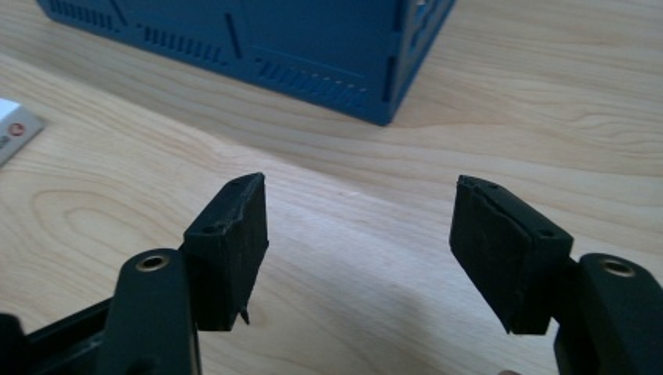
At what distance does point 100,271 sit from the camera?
0.136 m

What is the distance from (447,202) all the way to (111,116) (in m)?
0.180

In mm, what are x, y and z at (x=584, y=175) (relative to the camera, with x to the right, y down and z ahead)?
(115, -6, 153)

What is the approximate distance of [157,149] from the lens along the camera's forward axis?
17.0cm

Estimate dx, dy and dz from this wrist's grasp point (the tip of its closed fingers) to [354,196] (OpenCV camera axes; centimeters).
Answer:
(0.2, -0.5, 3.9)

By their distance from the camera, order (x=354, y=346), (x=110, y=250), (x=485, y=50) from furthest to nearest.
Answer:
(x=485, y=50) → (x=110, y=250) → (x=354, y=346)

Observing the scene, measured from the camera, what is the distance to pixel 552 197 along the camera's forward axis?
14.7 centimetres

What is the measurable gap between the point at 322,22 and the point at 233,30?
0.169 feet

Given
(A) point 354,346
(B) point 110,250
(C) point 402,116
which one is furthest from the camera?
(C) point 402,116

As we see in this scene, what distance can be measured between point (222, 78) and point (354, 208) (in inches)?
4.52

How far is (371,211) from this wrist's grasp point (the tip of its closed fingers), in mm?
35

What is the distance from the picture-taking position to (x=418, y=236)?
0.140 m

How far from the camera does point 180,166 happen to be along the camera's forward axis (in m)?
0.164

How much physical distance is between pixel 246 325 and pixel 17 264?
101 millimetres

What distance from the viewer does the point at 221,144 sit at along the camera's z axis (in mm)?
170

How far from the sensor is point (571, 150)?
16.1 cm

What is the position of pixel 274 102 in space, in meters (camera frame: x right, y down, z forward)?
(-0.030, -0.047, 0.186)

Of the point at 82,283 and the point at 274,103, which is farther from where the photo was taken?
the point at 274,103

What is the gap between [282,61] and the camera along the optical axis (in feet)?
0.554

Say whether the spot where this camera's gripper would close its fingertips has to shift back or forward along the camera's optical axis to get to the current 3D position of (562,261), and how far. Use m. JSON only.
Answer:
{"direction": "back", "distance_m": 0.046}

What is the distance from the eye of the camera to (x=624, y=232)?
0.137 meters

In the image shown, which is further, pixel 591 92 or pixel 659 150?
pixel 591 92

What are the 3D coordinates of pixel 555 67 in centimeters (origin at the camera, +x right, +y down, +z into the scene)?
(13.1, -7.0, 19.5)

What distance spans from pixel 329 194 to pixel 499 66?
13.2cm

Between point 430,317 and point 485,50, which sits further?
point 485,50

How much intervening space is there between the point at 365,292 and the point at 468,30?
184 mm

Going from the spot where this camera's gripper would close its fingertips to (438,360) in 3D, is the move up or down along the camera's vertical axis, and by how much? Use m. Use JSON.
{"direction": "down", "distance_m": 0.050}
